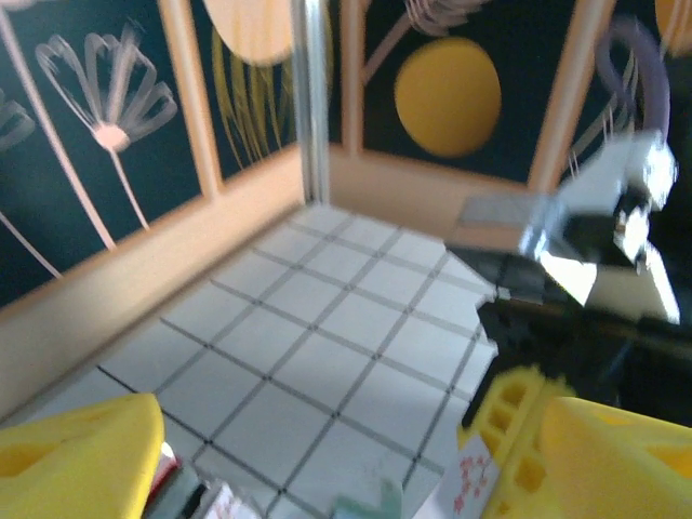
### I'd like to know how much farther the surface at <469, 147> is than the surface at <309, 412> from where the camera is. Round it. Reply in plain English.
The depth gap between the surface at <309, 412> and the farther surface at <469, 147> is 22 centimetres.

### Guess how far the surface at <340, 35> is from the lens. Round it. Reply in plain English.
The image puts the surface at <340, 35> at a depth of 73 centimetres.

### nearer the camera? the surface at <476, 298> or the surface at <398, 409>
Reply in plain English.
Looking at the surface at <476, 298> and the surface at <398, 409>, what sits nearer the lens is the surface at <398, 409>.

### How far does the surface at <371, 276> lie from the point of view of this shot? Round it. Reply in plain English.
Along the camera's viewing axis, the surface at <371, 276> is 69 centimetres out.

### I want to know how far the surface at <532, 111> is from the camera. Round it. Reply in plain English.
The estimated depth of the surface at <532, 111> from the camera is 64 centimetres.

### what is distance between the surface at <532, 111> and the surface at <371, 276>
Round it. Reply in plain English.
The distance separating the surface at <532, 111> and the surface at <371, 276> is roughly 35 centimetres.

